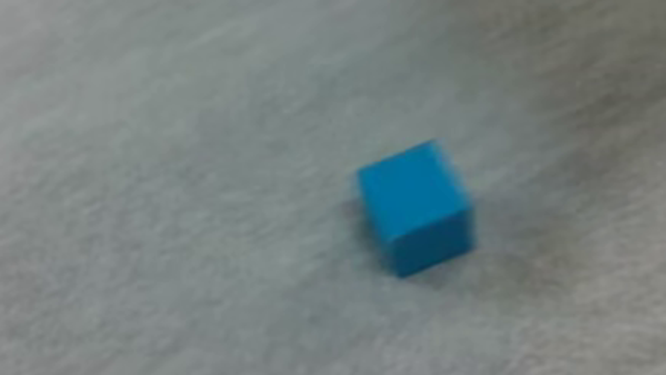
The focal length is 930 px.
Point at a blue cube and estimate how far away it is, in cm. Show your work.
Position in the image: (415, 209)
Edges: (395, 155), (438, 263)
Size in the image = √((438 - 395)² + (263 - 155)²) = 116 px
Actual size ≈ 4.5 cm
Depth = focal length · actual size / size in the image = 930 · 4.5 / 116 = 36.1 cm
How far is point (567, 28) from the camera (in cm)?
43.2
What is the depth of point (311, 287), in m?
0.367
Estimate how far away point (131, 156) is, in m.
0.401
